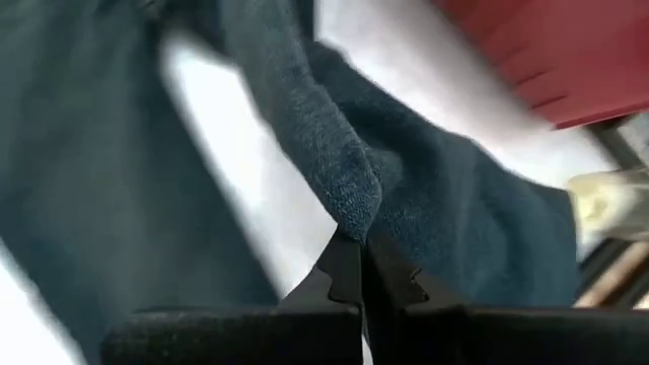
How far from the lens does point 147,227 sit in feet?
1.03

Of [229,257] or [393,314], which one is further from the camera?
[229,257]

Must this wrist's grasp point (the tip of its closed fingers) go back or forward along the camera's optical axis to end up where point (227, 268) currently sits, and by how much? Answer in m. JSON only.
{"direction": "forward", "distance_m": 0.224}

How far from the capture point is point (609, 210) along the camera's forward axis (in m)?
0.38

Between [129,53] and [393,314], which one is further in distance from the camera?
[129,53]

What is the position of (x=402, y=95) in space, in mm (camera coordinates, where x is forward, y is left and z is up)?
(379, -88, 102)

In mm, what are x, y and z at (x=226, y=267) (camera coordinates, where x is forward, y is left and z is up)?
(333, 101, -85)

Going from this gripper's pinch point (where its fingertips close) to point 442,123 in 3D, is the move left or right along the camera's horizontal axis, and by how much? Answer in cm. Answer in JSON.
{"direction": "right", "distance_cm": 12.5}

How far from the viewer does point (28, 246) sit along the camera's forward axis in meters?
0.30

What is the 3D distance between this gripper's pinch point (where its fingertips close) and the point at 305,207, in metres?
0.26

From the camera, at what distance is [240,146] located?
35.8cm

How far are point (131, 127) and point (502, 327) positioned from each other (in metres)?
0.37

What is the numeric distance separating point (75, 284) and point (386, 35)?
1.346ft

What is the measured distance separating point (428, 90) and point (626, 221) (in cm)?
26.9

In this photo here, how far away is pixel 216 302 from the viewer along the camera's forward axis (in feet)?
1.04

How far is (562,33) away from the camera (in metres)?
0.28

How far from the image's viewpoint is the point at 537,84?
0.35 meters

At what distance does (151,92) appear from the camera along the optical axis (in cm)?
34.1

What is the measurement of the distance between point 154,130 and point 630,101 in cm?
45.2

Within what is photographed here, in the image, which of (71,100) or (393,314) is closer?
(393,314)

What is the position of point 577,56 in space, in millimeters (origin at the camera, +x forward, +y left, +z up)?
(286, -221, 112)

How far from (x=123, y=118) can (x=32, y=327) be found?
23.2cm

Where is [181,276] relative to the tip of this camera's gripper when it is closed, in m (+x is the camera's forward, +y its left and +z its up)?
(0.207, 0.151, -0.071)

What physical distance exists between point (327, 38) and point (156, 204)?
0.846ft

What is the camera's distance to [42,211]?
0.987ft
